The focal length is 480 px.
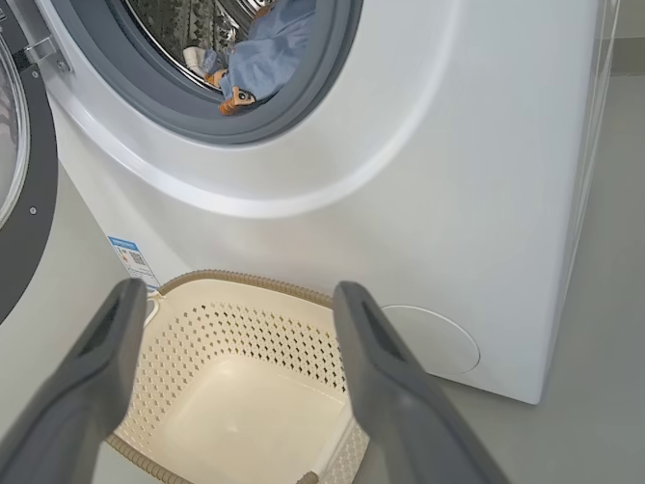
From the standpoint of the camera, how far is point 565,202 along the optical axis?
334mm

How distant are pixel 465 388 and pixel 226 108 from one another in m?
0.382

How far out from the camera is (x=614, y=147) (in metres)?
0.786

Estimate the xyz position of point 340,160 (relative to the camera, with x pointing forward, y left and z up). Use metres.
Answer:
(0.403, -0.015, 0.069)

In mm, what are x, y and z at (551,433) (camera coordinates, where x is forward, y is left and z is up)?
(489, -208, -176)

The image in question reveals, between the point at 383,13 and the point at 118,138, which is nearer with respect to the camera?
the point at 383,13

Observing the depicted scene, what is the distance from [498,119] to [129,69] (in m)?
0.359

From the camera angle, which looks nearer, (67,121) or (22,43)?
(22,43)

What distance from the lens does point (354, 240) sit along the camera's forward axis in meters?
0.440

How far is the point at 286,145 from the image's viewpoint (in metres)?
0.423

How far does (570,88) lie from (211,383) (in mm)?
503

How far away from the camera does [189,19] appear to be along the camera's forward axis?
505 mm

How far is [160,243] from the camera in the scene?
606 mm

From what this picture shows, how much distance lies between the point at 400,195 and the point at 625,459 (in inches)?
12.15

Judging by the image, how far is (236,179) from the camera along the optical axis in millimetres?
479

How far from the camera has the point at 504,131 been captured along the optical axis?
0.316 meters

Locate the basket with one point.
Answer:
(234, 333)
